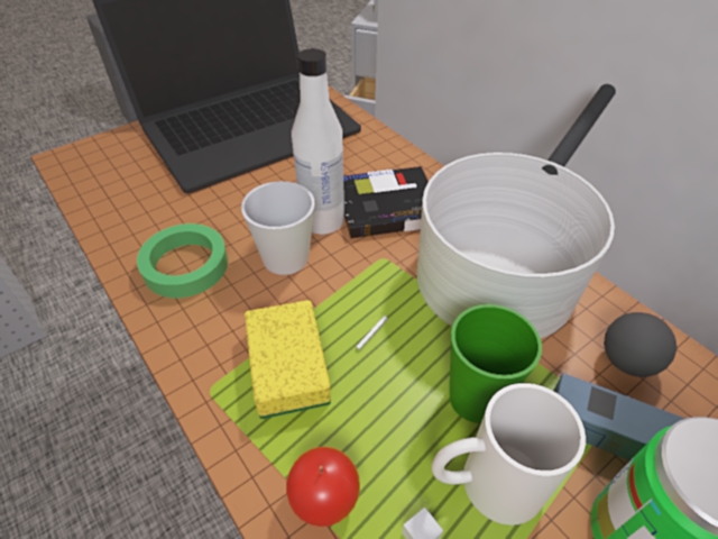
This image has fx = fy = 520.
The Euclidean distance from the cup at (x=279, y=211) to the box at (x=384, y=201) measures 5.8 inches.
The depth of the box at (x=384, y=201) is 28.0 inches.
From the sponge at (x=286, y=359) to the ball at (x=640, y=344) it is 13.7 inches.
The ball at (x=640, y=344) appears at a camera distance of 20.0 inches.
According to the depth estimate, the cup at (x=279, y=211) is 25.7 inches from the camera.
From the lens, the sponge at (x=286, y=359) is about 20.4 inches away.
